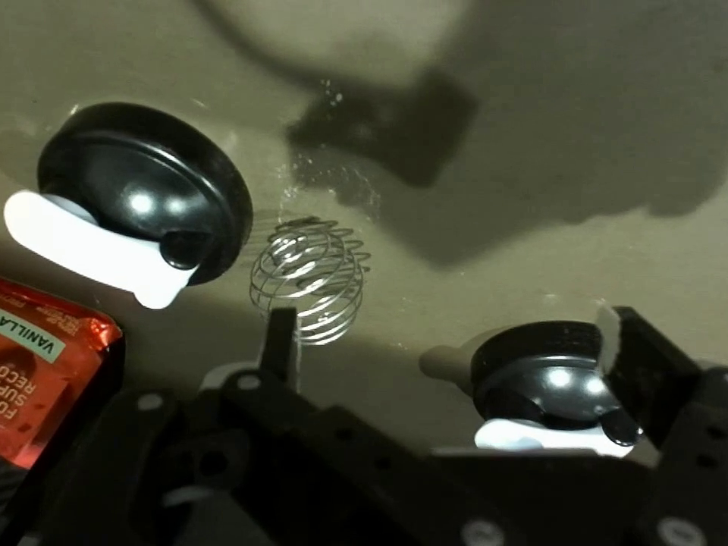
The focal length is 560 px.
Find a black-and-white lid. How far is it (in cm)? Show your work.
Pixel: (143, 190)
Opposite edges: (96, 281), (178, 118)
Span in the image = √((178 - 96)² + (281 - 118)²) = 182 px
True span ≈ 8.1 cm
Depth = focal length × true span / span in the image = 560 × 8.1 / 182 = 24.9 cm
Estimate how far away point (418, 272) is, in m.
0.283
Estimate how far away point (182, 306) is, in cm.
34.0
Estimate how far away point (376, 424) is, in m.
0.413
